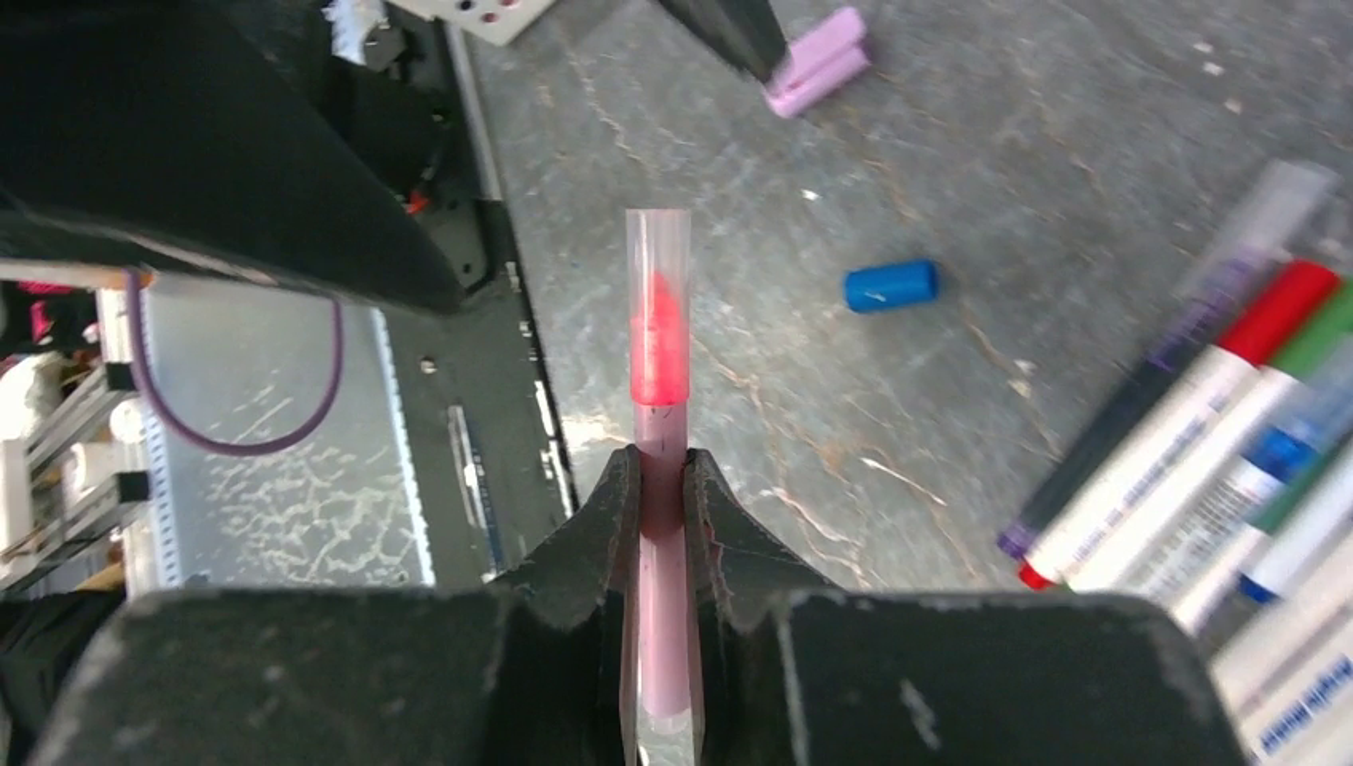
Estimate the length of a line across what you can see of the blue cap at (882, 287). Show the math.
True size ≈ 3.2 cm
Edge pixels: (845, 294), (936, 279)
Size in pixels = sqrt((936 - 845)^2 + (294 - 279)^2) = 92 px
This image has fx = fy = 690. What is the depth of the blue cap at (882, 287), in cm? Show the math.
Distance from the camera = focal length * true size / size in pixels = 690 * 3.2 / 92 = 24.0 cm
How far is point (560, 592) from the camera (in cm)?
7.4
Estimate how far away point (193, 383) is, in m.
0.587
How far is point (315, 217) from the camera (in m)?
0.132
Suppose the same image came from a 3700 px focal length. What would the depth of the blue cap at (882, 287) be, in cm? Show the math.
Distance from the camera = focal length * true size / size in pixels = 3700 * 3.2 / 92 = 128.7 cm
